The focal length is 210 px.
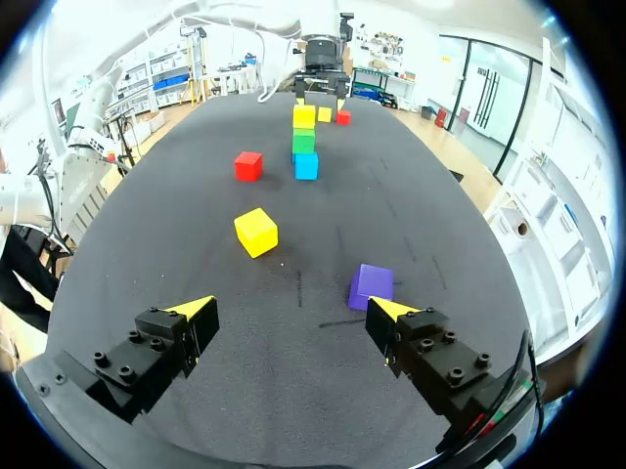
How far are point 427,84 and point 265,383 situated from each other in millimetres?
4924

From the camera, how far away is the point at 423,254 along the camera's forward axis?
0.21 metres

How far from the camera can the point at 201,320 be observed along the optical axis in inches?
3.30

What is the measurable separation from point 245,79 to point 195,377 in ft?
10.25

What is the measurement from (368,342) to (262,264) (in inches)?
4.72

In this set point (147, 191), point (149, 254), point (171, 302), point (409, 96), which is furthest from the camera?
point (409, 96)

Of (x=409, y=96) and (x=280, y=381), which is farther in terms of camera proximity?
(x=409, y=96)

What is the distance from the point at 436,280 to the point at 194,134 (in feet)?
1.73

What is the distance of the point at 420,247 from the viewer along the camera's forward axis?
212mm

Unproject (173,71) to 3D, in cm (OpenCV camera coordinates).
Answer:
(-286.6, -355.0, 298.0)

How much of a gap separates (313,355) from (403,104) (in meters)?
4.61

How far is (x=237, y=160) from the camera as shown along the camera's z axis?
0.26m

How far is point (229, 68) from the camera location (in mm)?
1952

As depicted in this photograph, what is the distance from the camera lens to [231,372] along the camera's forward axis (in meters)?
0.12

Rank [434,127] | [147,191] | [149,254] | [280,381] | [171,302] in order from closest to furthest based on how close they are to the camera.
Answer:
1. [280,381]
2. [171,302]
3. [149,254]
4. [147,191]
5. [434,127]

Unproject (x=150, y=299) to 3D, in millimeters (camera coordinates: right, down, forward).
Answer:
(-148, 70, 156)

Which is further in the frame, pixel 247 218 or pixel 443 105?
pixel 443 105

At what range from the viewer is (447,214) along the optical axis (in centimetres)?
25.4

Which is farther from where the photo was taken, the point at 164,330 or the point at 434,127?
the point at 434,127

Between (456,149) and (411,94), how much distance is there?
176.3cm

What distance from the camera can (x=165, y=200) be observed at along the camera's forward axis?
0.25 m

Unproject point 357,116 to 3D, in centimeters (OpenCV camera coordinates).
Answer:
(15.9, -31.1, 50.1)

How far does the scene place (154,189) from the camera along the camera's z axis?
0.27 meters
